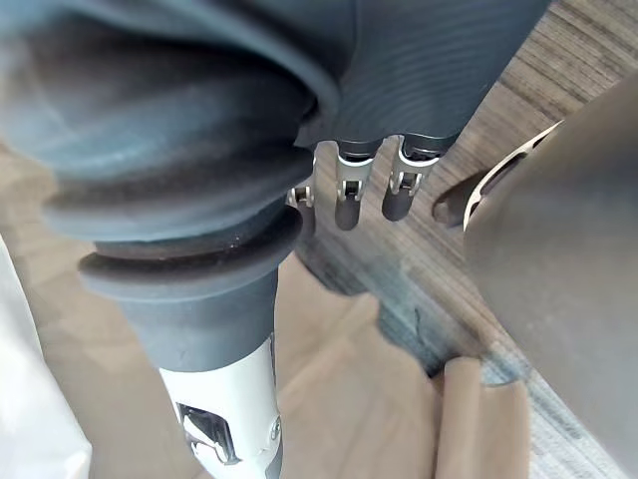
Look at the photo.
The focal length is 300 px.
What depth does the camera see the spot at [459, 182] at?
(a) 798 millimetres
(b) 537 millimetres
(b) 537 millimetres
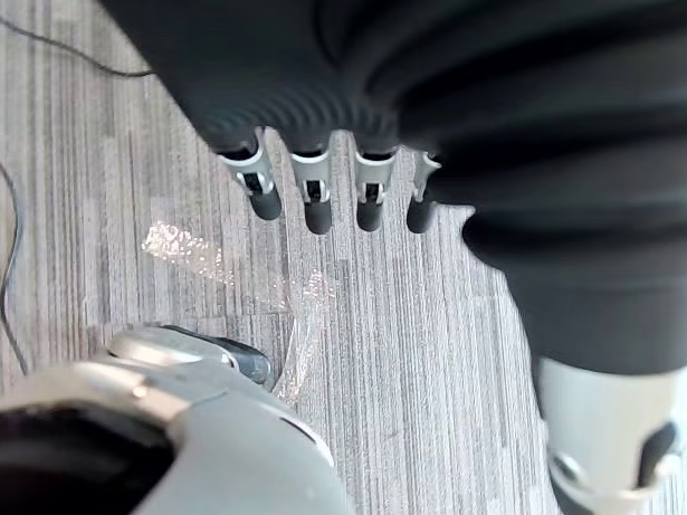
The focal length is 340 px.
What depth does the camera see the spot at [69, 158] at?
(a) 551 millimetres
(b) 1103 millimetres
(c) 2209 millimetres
(a) 551 millimetres
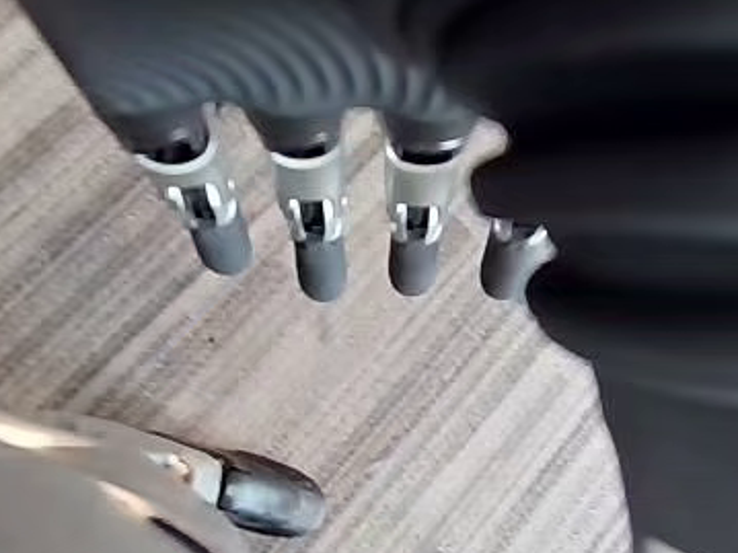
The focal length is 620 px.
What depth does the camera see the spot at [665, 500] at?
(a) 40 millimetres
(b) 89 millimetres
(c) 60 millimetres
(c) 60 millimetres
